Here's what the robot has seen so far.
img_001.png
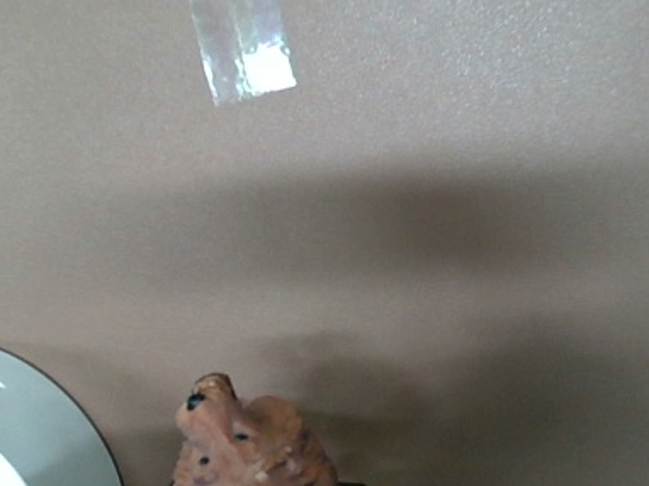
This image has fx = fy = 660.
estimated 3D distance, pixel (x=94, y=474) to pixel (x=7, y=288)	6.3 cm
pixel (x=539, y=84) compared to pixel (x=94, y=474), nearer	Pixel (x=539, y=84)
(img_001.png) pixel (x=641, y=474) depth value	17.7 cm
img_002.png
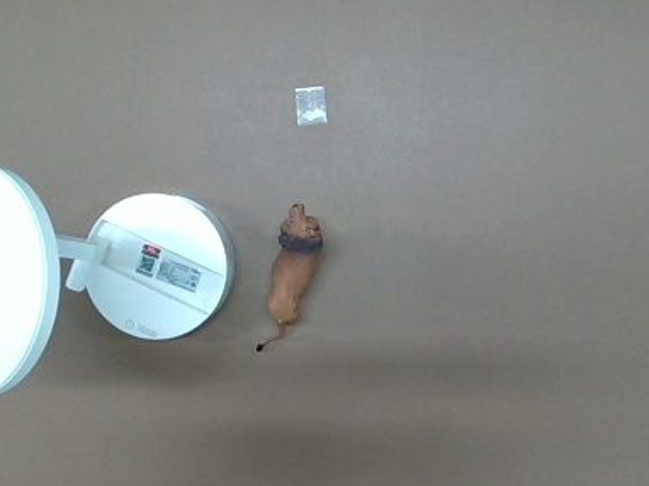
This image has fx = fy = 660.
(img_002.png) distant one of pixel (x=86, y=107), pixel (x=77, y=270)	Pixel (x=86, y=107)
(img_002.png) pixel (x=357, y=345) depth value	54.7 cm
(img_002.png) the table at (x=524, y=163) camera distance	53.6 cm
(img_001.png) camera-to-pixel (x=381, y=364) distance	18.3 cm
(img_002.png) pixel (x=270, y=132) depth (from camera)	54.3 cm
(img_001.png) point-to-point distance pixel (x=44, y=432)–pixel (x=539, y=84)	16.4 cm
